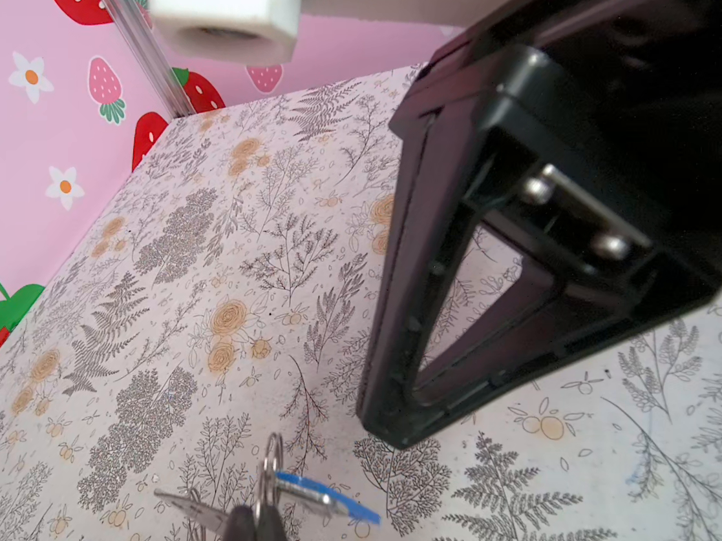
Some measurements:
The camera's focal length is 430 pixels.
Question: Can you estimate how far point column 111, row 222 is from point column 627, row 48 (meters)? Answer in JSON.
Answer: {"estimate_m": 0.637}

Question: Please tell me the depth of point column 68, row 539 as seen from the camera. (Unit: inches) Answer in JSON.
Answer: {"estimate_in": 11.5}

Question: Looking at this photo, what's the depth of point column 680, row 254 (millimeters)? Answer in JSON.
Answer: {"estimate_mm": 106}

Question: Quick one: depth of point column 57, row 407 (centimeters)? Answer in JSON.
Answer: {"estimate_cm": 38.0}

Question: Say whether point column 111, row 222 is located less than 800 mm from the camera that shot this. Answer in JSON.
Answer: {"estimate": true}

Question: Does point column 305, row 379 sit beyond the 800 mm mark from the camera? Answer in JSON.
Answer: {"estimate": false}

